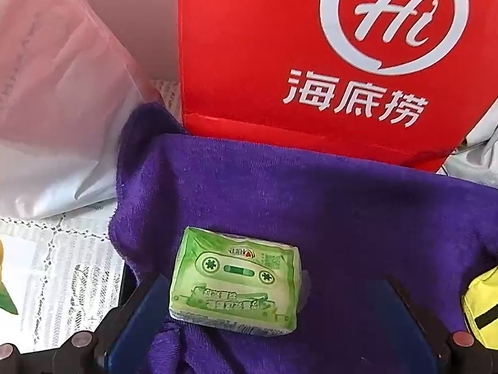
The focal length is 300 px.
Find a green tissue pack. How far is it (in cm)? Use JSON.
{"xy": [235, 285], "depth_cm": 16.2}
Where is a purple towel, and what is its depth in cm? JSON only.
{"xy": [326, 208], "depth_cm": 23.0}
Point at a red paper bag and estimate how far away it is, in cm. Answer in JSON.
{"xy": [351, 1], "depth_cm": 12.5}
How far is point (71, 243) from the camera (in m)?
0.183
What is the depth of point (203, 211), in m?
0.211
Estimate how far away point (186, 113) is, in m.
0.200
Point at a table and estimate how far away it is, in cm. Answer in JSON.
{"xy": [46, 296], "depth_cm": 15.9}
